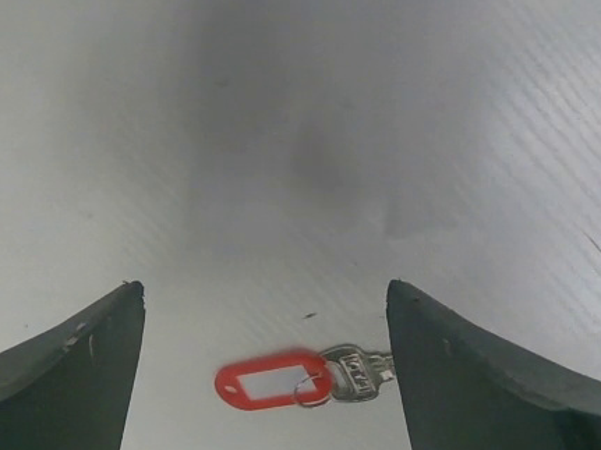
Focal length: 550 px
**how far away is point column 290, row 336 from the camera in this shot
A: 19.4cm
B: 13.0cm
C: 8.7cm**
A

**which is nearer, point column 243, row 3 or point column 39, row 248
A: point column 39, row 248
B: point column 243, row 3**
B

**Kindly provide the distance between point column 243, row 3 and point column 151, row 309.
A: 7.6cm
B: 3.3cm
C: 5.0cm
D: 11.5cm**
D

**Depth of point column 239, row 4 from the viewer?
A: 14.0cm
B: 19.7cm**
A

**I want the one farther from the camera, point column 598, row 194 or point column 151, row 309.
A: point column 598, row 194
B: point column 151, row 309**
B

